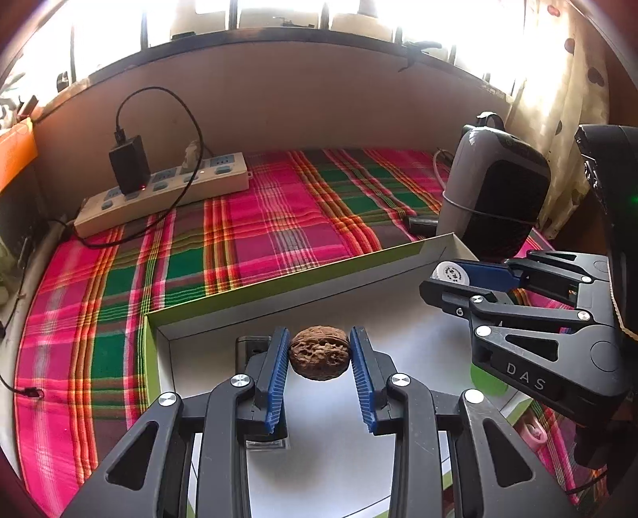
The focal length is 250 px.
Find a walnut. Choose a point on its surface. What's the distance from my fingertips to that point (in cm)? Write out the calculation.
Where the fingertips would meet: at (318, 334), depth ≈ 13.1 cm
Walnut: at (319, 352), depth ≈ 10.4 cm
Ahead = object depth - fingertip depth = 10.4 - 13.1 = -2.7 cm
Right of the fingertips ≈ 0.0 cm
Down from the fingertips ≈ 0.1 cm
Distance = sqrt(ahead^2 + right^2 + down^2) = sqrt((-2.7)^2 + 0.0^2 + 0.1^2) = 2.7 cm
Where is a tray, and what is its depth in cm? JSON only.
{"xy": [279, 291], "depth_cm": 15.2}
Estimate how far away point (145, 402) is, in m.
0.113
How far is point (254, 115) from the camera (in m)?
0.315
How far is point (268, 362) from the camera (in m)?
0.089
